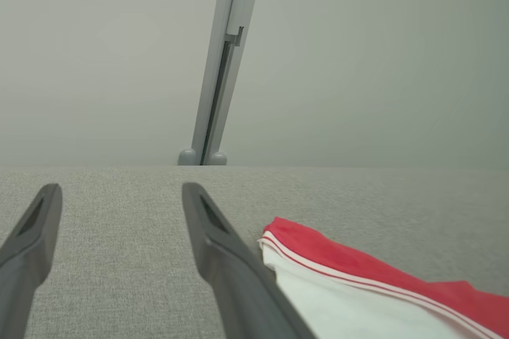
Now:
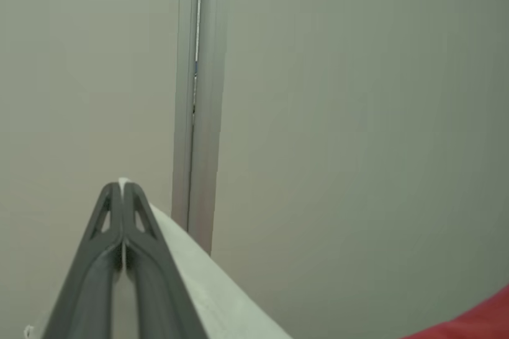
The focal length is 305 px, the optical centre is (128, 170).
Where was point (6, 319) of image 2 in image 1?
[93, 65]
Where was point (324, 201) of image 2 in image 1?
out of view
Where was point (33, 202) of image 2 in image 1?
out of view
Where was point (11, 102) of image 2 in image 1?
out of view
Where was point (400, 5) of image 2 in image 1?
out of view
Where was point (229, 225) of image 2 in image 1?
out of view
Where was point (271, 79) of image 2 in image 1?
out of view
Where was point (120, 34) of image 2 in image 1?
out of view
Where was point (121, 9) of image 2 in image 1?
out of view
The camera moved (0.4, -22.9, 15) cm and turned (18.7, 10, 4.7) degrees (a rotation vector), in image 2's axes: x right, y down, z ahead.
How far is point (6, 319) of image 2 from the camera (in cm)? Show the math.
Same point in image 1: (93, 65)
Lens distortion: small
Corrected for the turn = (93, 65) rotated by (-18.7, -10, -4.7) degrees = (36, 172)
Parallax in y = 172 - 319 = -147 px
Pixels from centre = 172 - 170 = 2 px
Depth = (focal length * move down - pixels from centre * move ahead) / parallax = (305 * (-22.9) - 2 * 15) / (-147) = (-6984.5 - 30) / (-147) = -7014.5 / (-147) = 47.7 cm
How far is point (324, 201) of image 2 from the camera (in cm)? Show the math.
Same point in image 1: out of view, so can't triangulate
Estimated depth ~ 54.8 cm
